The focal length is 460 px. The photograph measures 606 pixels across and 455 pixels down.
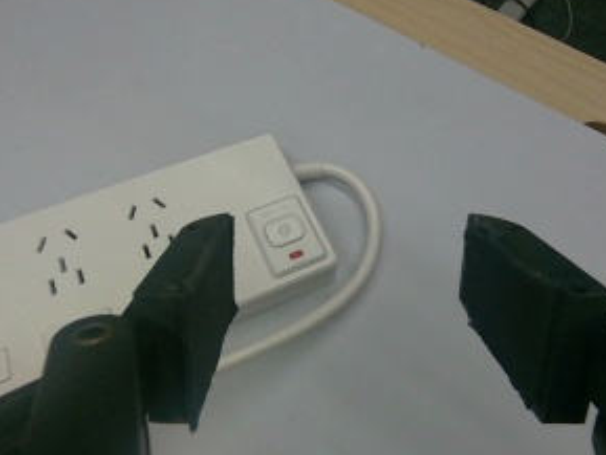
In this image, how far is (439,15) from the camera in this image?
355 millimetres

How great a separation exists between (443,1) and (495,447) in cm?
32.5

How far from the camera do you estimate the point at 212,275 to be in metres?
0.09

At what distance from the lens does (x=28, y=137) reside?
27.6cm

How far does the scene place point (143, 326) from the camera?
0.07 metres

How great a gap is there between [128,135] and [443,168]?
192mm

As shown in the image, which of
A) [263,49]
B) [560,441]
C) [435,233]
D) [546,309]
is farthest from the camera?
[263,49]

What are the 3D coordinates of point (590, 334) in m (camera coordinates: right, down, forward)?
(0.045, 0.017, 0.071)

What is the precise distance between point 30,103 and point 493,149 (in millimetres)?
292

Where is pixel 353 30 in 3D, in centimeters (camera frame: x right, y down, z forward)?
(3.6, -14.2, 32.5)

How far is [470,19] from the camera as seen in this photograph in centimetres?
35.4

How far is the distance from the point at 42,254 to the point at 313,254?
5.05 inches

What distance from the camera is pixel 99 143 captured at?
0.28m

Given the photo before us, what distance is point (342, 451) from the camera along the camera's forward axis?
0.20m

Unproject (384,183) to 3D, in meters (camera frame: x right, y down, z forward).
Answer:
(0.048, -0.026, 0.266)

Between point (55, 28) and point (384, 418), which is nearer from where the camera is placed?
point (384, 418)

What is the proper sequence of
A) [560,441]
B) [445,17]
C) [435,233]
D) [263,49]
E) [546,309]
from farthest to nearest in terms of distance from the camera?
1. [445,17]
2. [263,49]
3. [435,233]
4. [560,441]
5. [546,309]

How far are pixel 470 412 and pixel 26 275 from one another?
216 millimetres

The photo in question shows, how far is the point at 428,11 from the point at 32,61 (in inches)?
11.53

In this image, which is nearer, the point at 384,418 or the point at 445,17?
the point at 384,418

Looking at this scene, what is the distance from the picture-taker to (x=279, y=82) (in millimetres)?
301

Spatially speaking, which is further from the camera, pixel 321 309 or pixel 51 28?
pixel 51 28

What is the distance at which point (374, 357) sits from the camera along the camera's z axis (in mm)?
221
